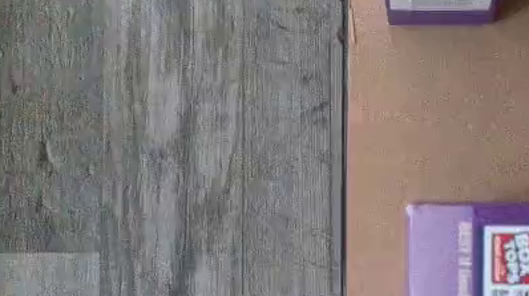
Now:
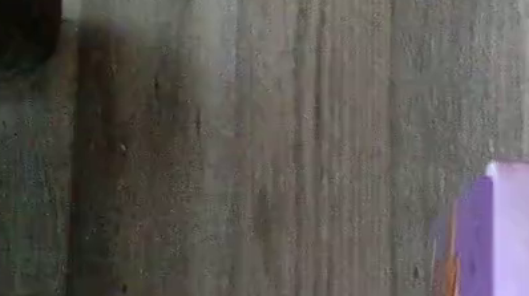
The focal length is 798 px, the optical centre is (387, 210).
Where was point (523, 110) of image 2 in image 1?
out of view
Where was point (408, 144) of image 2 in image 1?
out of view
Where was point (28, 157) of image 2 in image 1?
out of view
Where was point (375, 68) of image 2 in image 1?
out of view
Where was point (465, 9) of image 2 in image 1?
out of view
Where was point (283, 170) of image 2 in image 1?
out of view
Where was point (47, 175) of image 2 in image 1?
out of view
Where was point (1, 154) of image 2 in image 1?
out of view
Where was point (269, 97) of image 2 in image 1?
out of view
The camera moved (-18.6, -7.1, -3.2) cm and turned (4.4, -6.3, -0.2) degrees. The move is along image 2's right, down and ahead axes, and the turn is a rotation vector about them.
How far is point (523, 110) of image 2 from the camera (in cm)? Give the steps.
In image 1: out of view, so can't triangulate
Estimated depth ≈ 49.7 cm
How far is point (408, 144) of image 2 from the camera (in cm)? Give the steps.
In image 1: out of view, so can't triangulate
Estimated depth ≈ 50.5 cm
